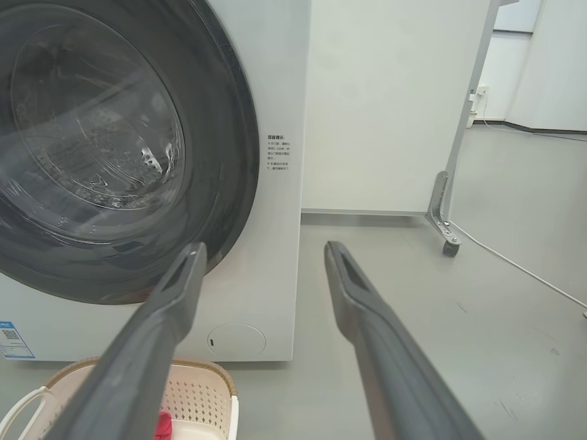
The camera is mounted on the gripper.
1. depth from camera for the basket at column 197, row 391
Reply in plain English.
Along the camera's viewing axis, the basket at column 197, row 391 is 0.470 m out.
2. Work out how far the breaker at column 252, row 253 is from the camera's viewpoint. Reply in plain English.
I don't see the breaker anywhere in the frame.
